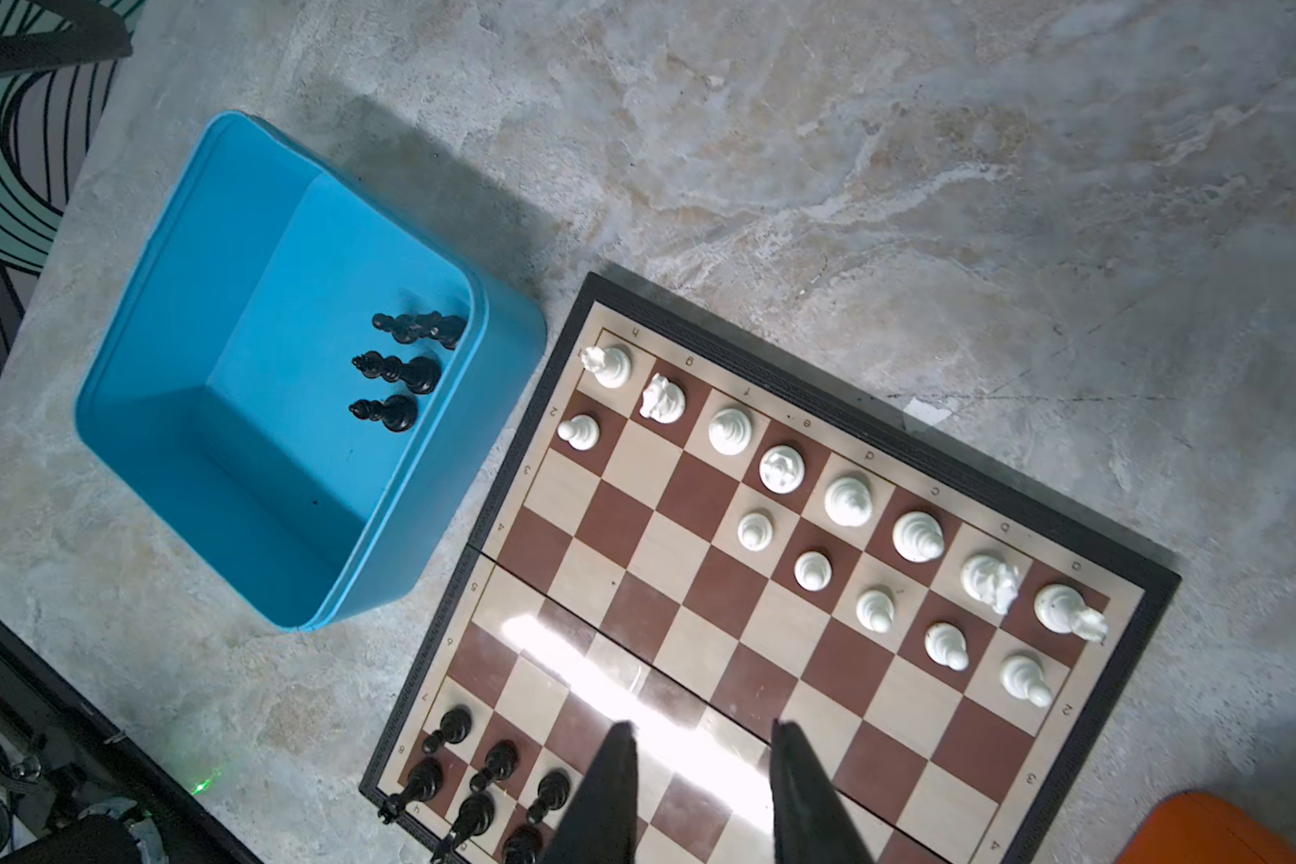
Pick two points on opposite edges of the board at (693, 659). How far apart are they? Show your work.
Real size: about 28.6 cm
Endpoints: (468, 544), (1040, 838)
Size in the image = sqrt((1040 - 468)^2 + (838 - 544)^2) = 643 px
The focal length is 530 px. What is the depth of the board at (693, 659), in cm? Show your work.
Depth = focal length * real size / size in the image = 530 * 28.6 / 643 = 23.6 cm
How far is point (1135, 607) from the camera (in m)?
0.218
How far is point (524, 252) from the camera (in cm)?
29.2
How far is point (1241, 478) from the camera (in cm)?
22.3
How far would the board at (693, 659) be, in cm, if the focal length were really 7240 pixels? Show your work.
Depth = focal length * real size / size in the image = 7240 * 28.6 / 643 = 322.0 cm
